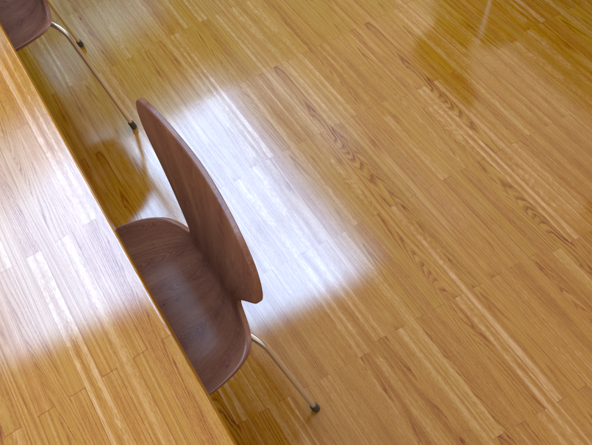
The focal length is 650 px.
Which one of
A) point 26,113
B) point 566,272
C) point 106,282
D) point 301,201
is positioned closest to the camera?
point 106,282

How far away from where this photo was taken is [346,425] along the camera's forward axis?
1.41 meters

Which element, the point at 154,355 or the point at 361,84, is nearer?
the point at 154,355

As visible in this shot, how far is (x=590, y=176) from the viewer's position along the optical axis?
5.39 feet

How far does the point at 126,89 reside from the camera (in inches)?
77.5

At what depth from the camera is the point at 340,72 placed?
1.90m

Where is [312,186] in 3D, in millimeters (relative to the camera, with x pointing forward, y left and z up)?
(1721, -44, 94)

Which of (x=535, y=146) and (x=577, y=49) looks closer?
(x=535, y=146)

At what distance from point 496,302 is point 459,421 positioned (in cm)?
29

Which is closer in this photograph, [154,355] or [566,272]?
[154,355]

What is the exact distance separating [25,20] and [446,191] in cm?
113

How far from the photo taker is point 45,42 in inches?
83.1

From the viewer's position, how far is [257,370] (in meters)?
1.49

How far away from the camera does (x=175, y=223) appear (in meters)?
1.24

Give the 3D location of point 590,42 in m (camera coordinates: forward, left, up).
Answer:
(1.85, -0.82, 0.50)

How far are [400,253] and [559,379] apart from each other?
447 millimetres

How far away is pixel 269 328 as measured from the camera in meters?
1.54

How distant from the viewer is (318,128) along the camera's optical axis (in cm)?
181

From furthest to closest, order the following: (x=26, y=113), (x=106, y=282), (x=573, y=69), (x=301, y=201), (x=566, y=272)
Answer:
(x=573, y=69), (x=301, y=201), (x=566, y=272), (x=26, y=113), (x=106, y=282)

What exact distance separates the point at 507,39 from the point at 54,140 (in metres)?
1.34

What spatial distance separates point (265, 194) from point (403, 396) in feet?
2.07

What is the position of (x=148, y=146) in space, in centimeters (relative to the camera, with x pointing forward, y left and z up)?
(185, 42, 21)

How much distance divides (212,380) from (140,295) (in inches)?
9.0
